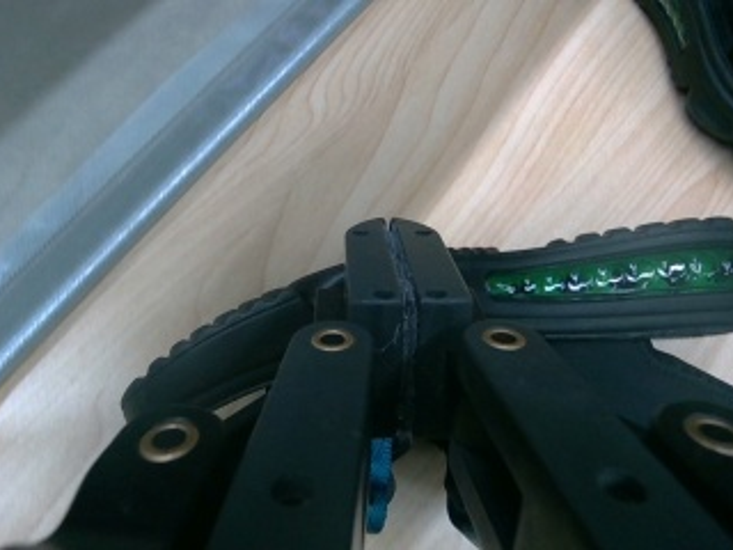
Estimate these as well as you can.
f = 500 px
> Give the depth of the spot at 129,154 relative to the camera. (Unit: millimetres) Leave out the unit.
210
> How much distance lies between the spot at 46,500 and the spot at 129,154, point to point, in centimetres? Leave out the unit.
13.8
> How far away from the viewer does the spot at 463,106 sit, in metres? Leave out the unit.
0.228
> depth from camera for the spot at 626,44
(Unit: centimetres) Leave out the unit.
24.3
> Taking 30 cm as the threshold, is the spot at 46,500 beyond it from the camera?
No
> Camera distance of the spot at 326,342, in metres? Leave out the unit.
0.083
